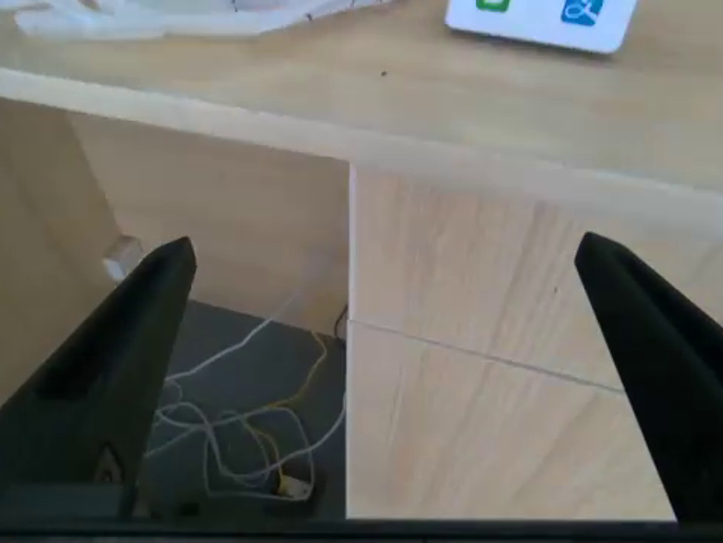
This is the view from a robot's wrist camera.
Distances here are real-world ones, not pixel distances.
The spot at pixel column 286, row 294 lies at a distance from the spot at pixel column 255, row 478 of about 0.451 meters.
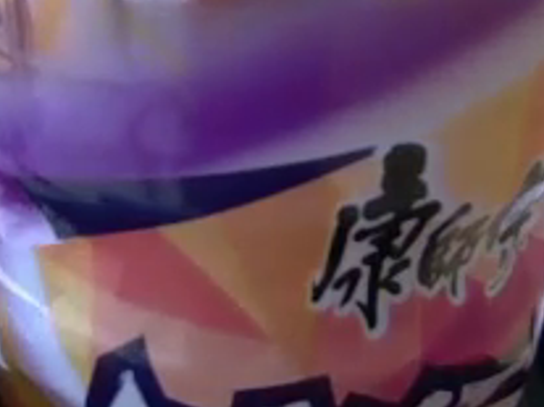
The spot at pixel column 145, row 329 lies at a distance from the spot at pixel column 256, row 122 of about 0.020 meters.
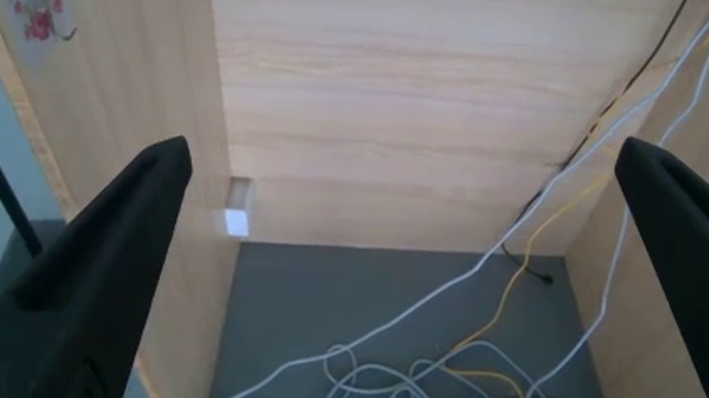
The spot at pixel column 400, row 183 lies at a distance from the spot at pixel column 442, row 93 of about 0.228 meters.
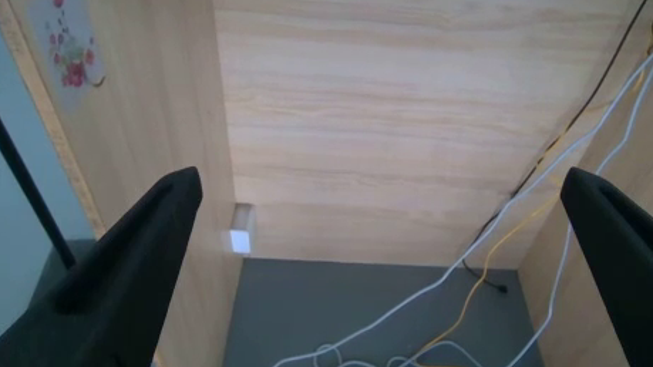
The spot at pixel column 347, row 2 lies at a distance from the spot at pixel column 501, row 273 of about 0.827 meters.
